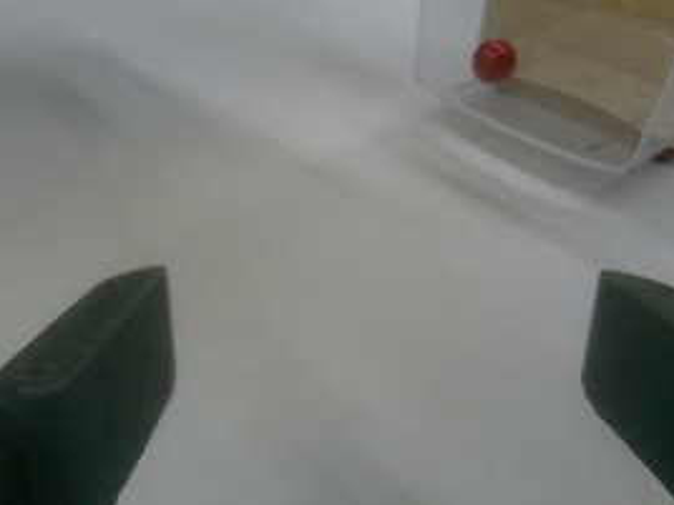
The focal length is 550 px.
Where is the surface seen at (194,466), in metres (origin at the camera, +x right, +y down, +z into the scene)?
(-0.041, 0.061, 0.155)

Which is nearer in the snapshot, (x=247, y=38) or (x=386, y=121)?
(x=386, y=121)

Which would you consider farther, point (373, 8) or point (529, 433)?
point (373, 8)

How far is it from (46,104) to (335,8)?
0.220 m

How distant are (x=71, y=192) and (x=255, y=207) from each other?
0.086m

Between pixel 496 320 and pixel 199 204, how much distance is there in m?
0.135

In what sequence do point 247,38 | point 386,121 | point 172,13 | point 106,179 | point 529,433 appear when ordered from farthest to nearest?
point 172,13, point 247,38, point 386,121, point 106,179, point 529,433

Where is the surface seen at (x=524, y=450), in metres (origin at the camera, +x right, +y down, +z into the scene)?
(0.055, 0.058, 0.160)

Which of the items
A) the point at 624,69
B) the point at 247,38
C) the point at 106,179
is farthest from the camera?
the point at 247,38

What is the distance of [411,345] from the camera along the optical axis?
0.188 meters

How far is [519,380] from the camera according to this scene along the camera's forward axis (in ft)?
0.582

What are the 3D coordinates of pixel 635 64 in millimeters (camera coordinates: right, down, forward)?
(119, -75, 220)

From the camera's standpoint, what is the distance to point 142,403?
3.21 inches

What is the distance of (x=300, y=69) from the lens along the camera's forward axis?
343 millimetres

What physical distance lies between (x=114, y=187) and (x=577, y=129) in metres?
0.220

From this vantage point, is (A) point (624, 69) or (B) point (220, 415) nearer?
(B) point (220, 415)

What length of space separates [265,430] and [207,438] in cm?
1.7

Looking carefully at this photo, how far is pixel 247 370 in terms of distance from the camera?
0.179m

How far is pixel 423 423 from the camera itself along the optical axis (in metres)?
0.166

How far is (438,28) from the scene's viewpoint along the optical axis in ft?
0.888

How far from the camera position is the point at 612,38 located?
219mm

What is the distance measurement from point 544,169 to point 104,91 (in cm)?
25.0

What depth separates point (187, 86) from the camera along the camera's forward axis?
1.063 ft
